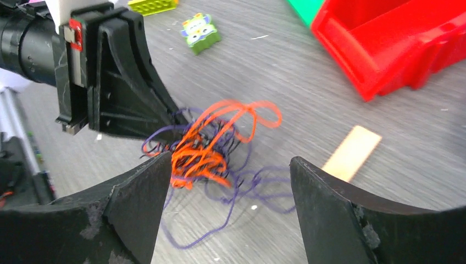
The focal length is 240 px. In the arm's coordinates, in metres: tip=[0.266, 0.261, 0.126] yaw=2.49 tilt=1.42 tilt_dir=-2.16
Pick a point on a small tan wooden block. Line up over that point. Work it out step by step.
Small tan wooden block: at (348, 158)
Where the gripper would land: (269, 201)
Offset right in the picture ≈ 0.081 m
Offset up in the picture ≈ 0.029 m
Picture right, in the arm's axes = (cos(yaw), sin(yaw)) = (cos(2.49), sin(2.49)) = (-0.795, 0.606)
Picture up, in the arm's axes = (-sin(yaw), cos(yaw)) = (-0.606, -0.795)
Move = offset right · picture right + offset up · picture up = 0.081 · (-0.795, 0.606) + 0.029 · (-0.606, -0.795) = (-0.082, 0.026) m
Target = tip + move = (0.266, 0.261) + (-0.082, 0.026) = (0.184, 0.287) m
Distance to move = √((-0.082)² + 0.026²) = 0.086 m
Lined up already (within 0.02 m)? 0.086 ≥ 0.02, so no
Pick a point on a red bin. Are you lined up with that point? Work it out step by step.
Red bin: at (392, 40)
Where the gripper would land: (269, 201)
Offset right in the picture ≈ 0.157 m
Offset up in the picture ≈ 0.165 m
Picture right, in the arm's axes = (cos(yaw), sin(yaw)) = (cos(2.49), sin(2.49)) = (-0.795, 0.606)
Picture up, in the arm's axes = (-sin(yaw), cos(yaw)) = (-0.606, -0.795)
Move = offset right · picture right + offset up · picture up = 0.157 · (-0.795, 0.606) + 0.165 · (-0.606, -0.795) = (-0.225, -0.036) m
Target = tip + move = (0.266, 0.261) + (-0.225, -0.036) = (0.041, 0.225) m
Distance to move = √((-0.225)² + (-0.036)²) = 0.228 m
Lined up (within 0.02 m)? 0.228 ≥ 0.02, so no
